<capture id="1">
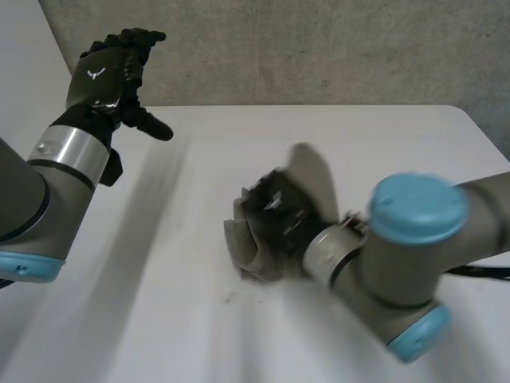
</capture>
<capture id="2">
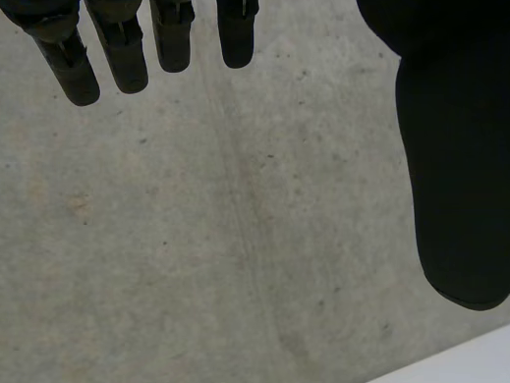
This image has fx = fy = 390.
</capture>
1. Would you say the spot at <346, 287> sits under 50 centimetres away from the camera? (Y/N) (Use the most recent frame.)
N
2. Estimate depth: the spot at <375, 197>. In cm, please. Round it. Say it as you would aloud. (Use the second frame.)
seventy-three centimetres
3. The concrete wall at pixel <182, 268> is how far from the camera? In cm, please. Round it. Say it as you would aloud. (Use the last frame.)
sixty-one centimetres
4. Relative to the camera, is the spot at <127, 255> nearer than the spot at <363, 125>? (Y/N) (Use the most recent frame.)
Y
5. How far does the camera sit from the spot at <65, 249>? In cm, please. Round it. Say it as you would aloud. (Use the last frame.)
fifty-seven centimetres
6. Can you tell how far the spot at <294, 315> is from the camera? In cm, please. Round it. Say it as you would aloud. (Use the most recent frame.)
sixty-four centimetres
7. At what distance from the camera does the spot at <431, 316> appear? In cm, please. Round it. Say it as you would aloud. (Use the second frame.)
seventy-one centimetres
